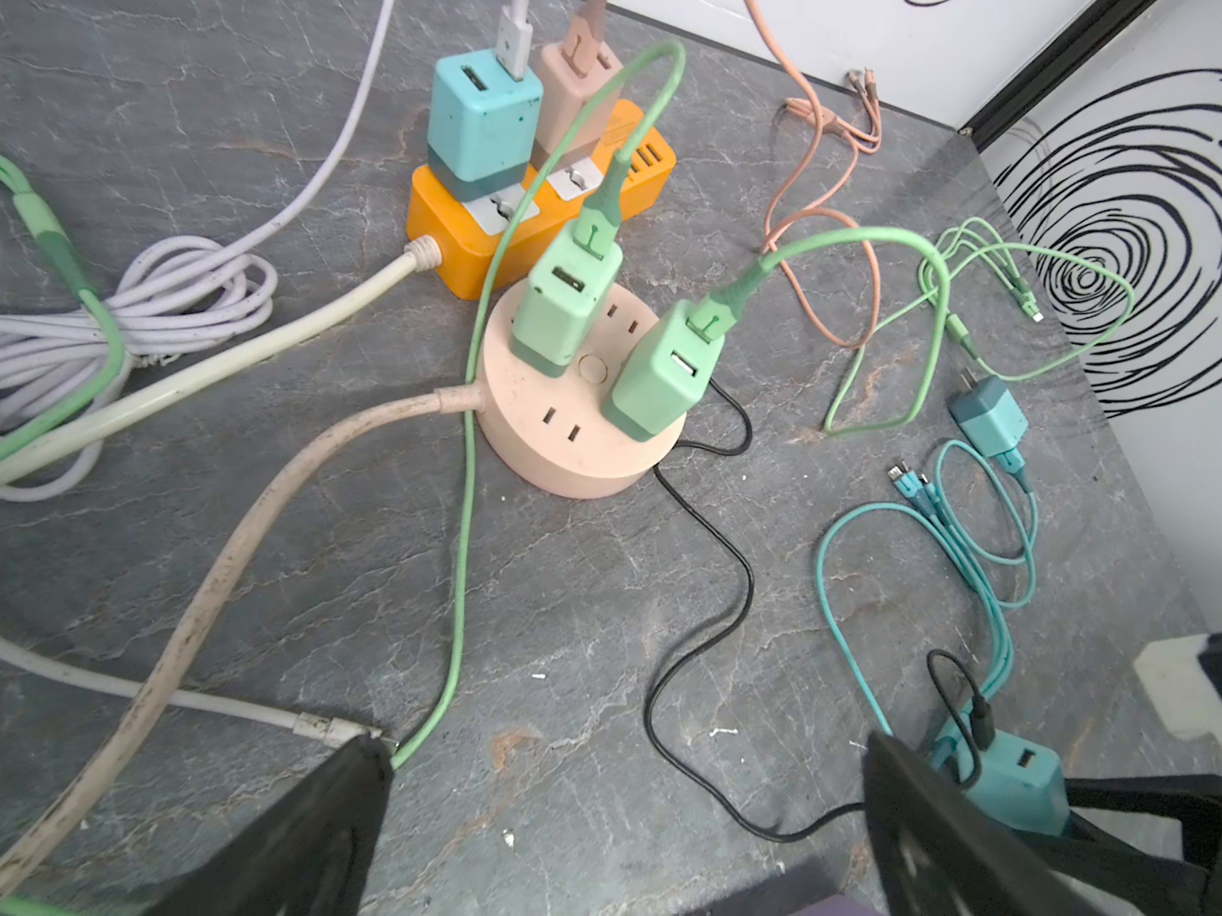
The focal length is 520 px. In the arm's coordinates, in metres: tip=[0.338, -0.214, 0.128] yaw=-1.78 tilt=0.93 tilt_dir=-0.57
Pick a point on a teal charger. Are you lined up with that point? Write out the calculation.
Teal charger: pixel (485, 107)
Where the gripper would land, going straight down: (483, 725)
Error right in the picture ≈ -0.033 m
Error up in the picture ≈ 0.206 m
Picture right, in the arm's axes = (cos(yaw), sin(yaw)) = (cos(-1.78), sin(-1.78)) = (-0.208, -0.978)
Picture up, in the arm's axes = (-sin(yaw), cos(yaw)) = (0.978, -0.208)
Move = error right × picture right + error up × picture up = -0.033 × (-0.208, -0.978) + 0.206 × (0.978, -0.208) = (0.208, -0.011) m
Goal = tip + move = (0.338, -0.214) + (0.208, -0.011) = (0.546, -0.225) m
Distance to move = √(0.208² + (-0.011)²) = 0.208 m
Lined up (within 0.02 m)? 0.208 ≥ 0.02, so no
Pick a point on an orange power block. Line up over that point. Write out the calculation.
Orange power block: pixel (438, 216)
Where the gripper would land, going straight down: (483, 725)
Error right in the picture ≈ -0.044 m
Error up in the picture ≈ 0.192 m
Picture right, in the arm's axes = (cos(yaw), sin(yaw)) = (cos(-1.78), sin(-1.78)) = (-0.208, -0.978)
Picture up, in the arm's axes = (-sin(yaw), cos(yaw)) = (0.978, -0.208)
Move = error right × picture right + error up × picture up = -0.044 × (-0.208, -0.978) + 0.192 × (0.978, -0.208) = (0.197, 0.003) m
Goal = tip + move = (0.338, -0.214) + (0.197, 0.003) = (0.535, -0.211) m
Distance to move = √(0.197² + 0.003²) = 0.197 m
Already lined up (within 0.02 m)? 0.197 ≥ 0.02, so no
